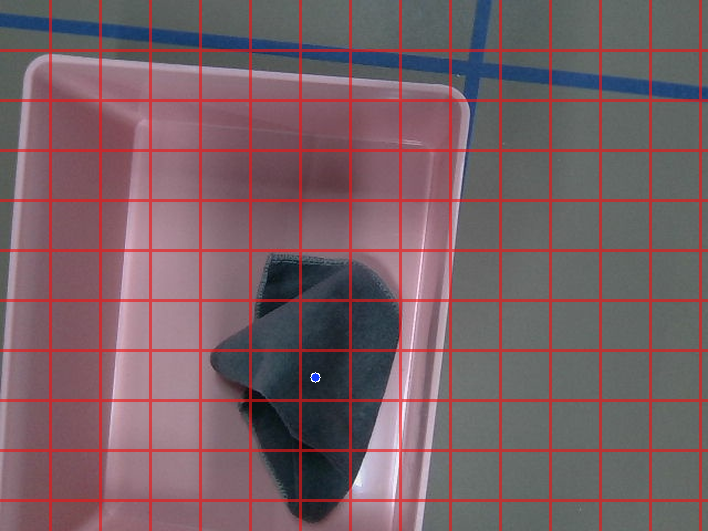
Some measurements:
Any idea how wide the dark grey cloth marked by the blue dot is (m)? 0.124
